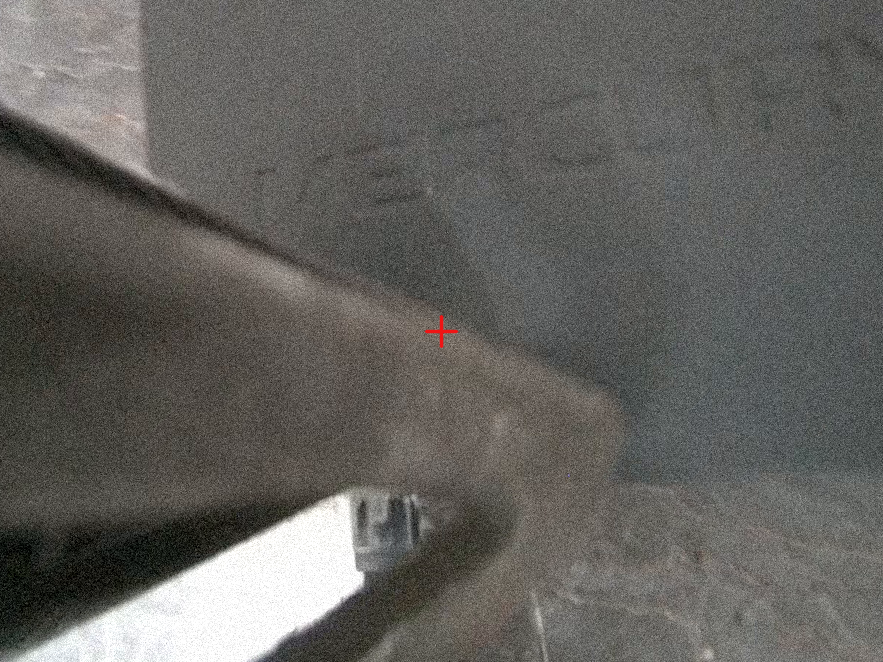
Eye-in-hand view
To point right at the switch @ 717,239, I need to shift 5.0 cm right and 6.6 cm up.
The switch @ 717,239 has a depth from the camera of 7.7 cm.
